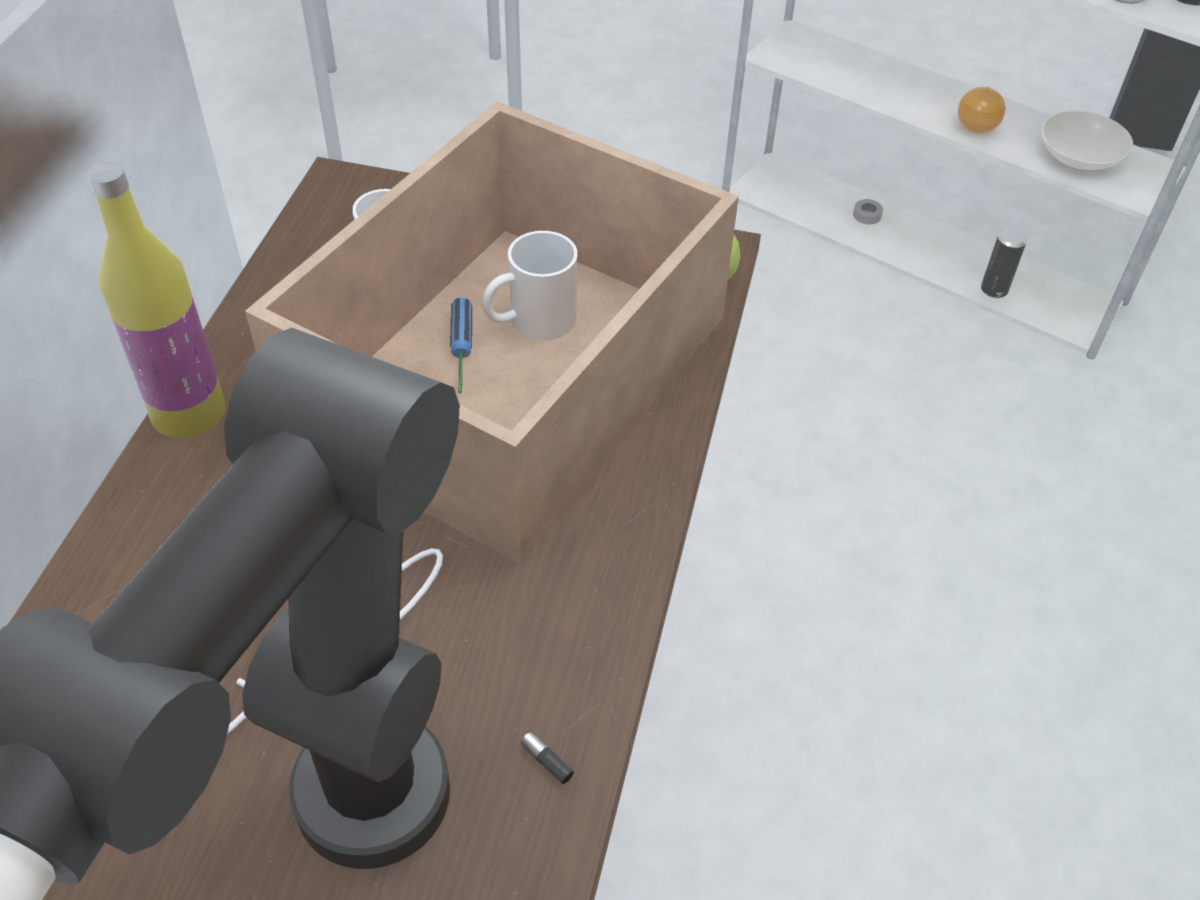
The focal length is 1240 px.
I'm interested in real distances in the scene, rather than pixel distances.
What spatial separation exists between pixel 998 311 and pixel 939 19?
3.475 feet

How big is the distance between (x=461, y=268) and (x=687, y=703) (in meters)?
0.749

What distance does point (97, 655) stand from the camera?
0.636 metres

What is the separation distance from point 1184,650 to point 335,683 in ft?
4.937

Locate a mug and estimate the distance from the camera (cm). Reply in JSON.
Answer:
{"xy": [538, 294], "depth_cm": 130.1}

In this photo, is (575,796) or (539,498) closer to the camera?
(575,796)

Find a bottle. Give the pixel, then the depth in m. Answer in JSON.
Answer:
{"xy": [154, 314], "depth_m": 1.129}

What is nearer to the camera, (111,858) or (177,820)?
(177,820)

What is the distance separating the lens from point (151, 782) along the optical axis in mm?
628

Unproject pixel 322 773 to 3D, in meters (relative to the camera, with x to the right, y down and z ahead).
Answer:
(-0.206, 0.240, 0.917)

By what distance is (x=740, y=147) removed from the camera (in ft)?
8.788

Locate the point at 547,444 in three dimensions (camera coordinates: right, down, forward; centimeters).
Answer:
(-4.6, -0.5, 109.2)

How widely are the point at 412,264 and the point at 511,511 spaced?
1.163ft

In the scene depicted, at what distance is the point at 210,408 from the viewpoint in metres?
1.248

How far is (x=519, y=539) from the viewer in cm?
113.2

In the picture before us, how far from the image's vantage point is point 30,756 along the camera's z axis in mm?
607

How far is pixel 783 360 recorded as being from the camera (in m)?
2.260

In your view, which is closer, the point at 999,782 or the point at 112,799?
the point at 112,799

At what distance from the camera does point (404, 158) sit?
2.628 m
